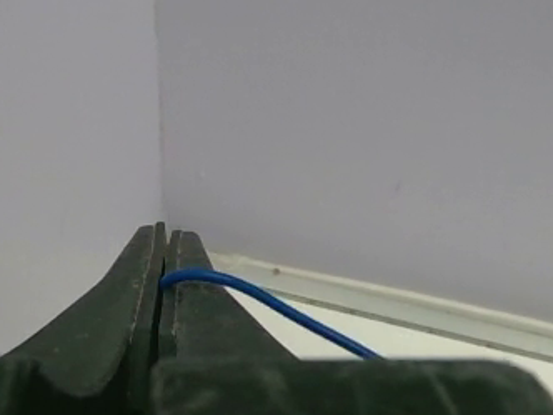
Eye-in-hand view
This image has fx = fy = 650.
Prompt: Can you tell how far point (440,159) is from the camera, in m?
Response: 0.542 m

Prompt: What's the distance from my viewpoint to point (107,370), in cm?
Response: 7.0 cm

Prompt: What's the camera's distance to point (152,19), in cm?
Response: 47.0 cm

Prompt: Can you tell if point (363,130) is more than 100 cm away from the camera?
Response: No

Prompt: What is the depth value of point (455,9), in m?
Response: 0.447 m

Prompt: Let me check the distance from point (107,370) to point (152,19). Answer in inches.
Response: 17.2 in

